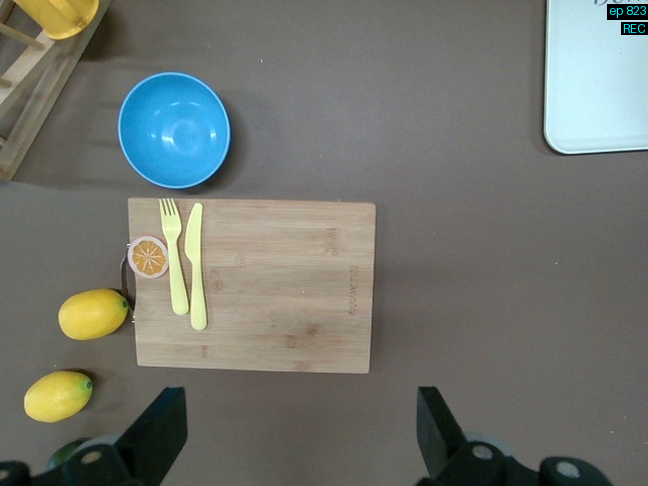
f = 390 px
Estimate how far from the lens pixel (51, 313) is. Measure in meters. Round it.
Approximately 0.56 meters
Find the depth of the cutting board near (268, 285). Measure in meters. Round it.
Approximately 0.53 meters
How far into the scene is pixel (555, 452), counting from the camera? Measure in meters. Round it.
Approximately 0.57 meters
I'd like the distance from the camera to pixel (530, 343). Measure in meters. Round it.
Approximately 0.55 meters
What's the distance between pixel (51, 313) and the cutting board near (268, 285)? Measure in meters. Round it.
Approximately 0.32 meters
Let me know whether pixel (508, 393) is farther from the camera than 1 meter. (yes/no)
No
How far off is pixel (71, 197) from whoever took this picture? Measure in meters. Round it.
Approximately 0.53 meters
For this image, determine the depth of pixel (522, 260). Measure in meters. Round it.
Approximately 0.53 meters
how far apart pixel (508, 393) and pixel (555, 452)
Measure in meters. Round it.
Approximately 0.12 meters
